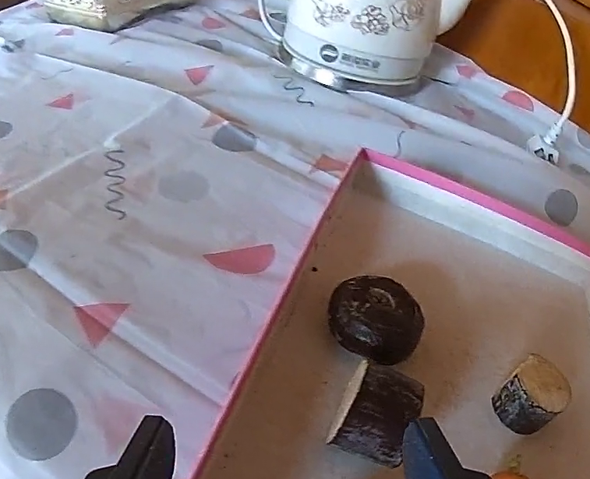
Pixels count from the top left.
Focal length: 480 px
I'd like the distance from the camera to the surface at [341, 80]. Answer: Looks like 44.7 centimetres.
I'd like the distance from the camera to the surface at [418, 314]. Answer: Looks like 21.4 centimetres.
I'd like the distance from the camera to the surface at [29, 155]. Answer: Looks like 28.9 centimetres.
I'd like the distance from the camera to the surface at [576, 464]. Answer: Looks like 19.0 centimetres.
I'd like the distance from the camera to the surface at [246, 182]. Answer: Looks like 30.4 centimetres.
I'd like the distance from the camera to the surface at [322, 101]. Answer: Looks like 39.7 centimetres.
